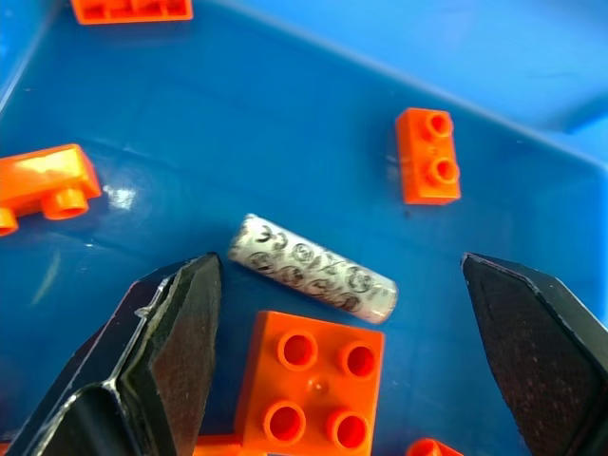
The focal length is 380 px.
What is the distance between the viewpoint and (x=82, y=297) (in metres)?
0.10

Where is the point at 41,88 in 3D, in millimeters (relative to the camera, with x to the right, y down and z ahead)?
(-73, -40, 105)

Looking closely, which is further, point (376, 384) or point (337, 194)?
point (337, 194)

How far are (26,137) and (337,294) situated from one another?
9.6cm

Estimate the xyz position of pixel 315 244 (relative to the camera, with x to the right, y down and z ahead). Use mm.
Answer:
(5, 5, 110)

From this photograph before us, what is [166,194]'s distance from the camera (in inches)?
4.24

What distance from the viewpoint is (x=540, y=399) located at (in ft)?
0.23

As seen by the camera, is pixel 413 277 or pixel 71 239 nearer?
pixel 71 239

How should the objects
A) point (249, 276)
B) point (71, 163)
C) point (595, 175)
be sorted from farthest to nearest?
point (595, 175) → point (249, 276) → point (71, 163)

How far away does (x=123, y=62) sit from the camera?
0.11 m

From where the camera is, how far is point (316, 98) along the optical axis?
132 millimetres

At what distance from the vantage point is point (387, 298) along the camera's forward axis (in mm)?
110

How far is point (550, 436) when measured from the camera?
65 mm

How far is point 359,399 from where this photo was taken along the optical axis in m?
0.09

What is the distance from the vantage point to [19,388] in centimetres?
8.6

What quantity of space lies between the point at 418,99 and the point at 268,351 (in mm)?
106

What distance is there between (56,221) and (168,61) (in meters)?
0.06

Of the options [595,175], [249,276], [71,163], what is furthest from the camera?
[595,175]

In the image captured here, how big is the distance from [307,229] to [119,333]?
6.8 centimetres

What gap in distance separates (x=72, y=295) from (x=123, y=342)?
0.04 m

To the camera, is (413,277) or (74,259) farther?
(413,277)

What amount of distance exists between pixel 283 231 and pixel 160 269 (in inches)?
1.40

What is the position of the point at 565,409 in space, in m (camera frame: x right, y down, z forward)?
(0.045, 0.031, 0.063)
